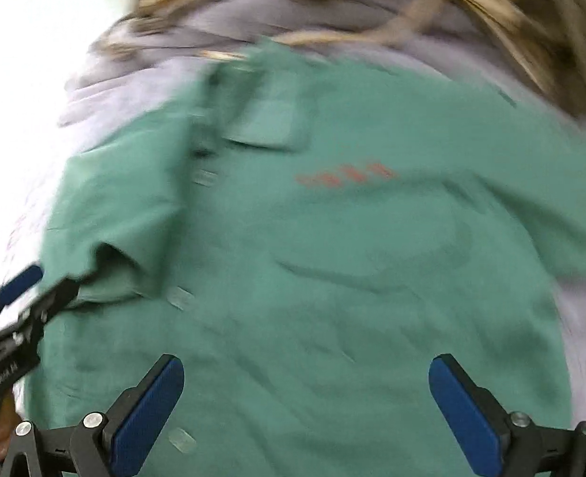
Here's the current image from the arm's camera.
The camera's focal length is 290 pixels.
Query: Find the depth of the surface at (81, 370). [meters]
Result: Its depth is about 0.198 metres.
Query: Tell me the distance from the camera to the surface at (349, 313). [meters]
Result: It's 0.181 metres away.
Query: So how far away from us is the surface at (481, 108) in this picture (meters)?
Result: Maybe 0.209 metres.
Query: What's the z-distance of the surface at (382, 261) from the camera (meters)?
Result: It's 0.188 metres away.
